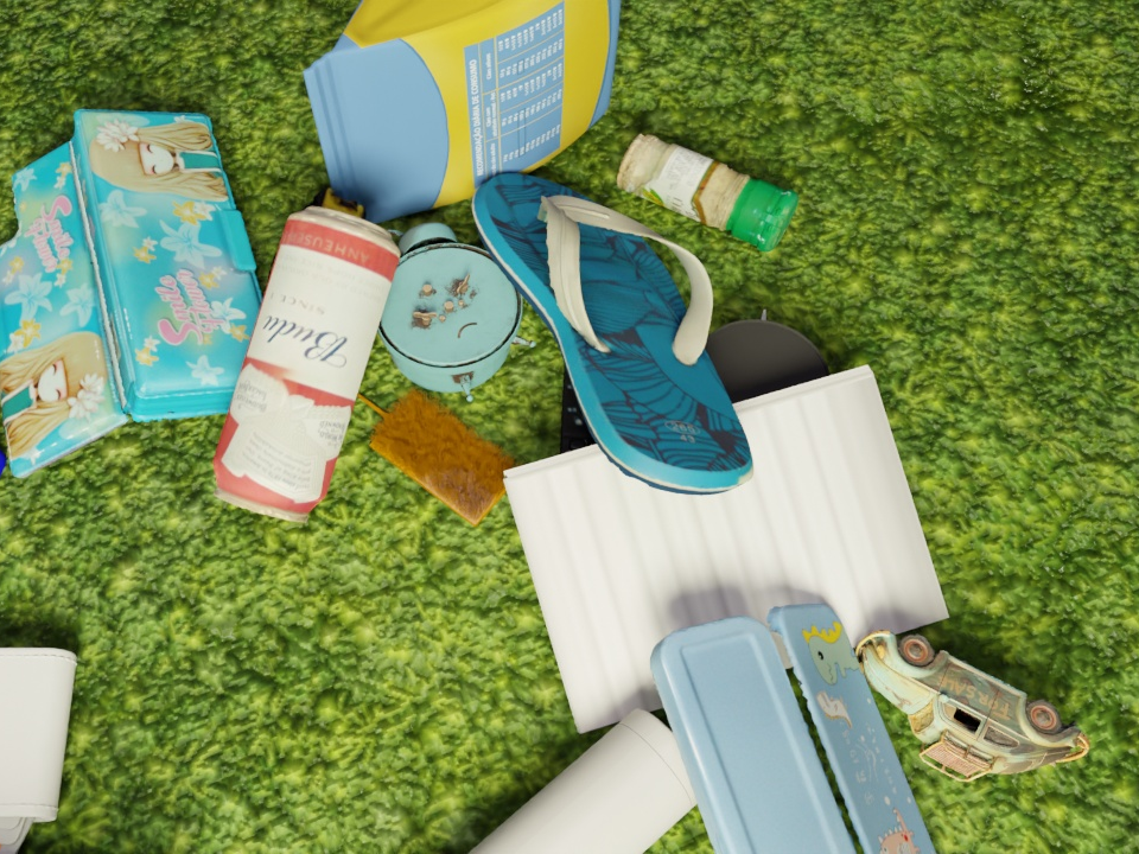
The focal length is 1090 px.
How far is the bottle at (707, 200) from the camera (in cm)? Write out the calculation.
Opposite edges: (624, 154), (787, 227)
True size across the line of sight ≈ 11.5 cm
Size in pixels = √((787 - 624)² + (227 - 154)²) = 179 px
Distance = focal length · true size / size in pixels = 1090 · 11.5 / 179 = 70.0 cm
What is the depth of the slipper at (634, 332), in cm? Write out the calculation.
Opposite edges: (527, 174), (707, 494)
True size across the line of sight ≈ 20.4 cm
Size in pixels = √((707 - 527)² + (494 - 174)²) = 367 px
Distance = focal length · true size / size in pixels = 1090 · 20.4 / 367 = 60.6 cm
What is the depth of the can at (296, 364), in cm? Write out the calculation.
Opposite edges: (351, 214), (258, 513)
True size across the line of sight ≈ 17.6 cm
Size in pixels = √((351 - 258)² + (513 - 214)²) = 313 px
Distance = focal length · true size / size in pixels = 1090 · 17.6 / 313 = 61.3 cm
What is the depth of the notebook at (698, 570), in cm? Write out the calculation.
Opposite edges: (538, 607), (911, 492)
True size across the line of sight ≈ 20.8 cm
Size in pixels = √((911 - 538)² + (607 - 492)²) = 390 px
Distance = focal length · true size / size in pixels = 1090 · 20.8 / 390 = 58.1 cm
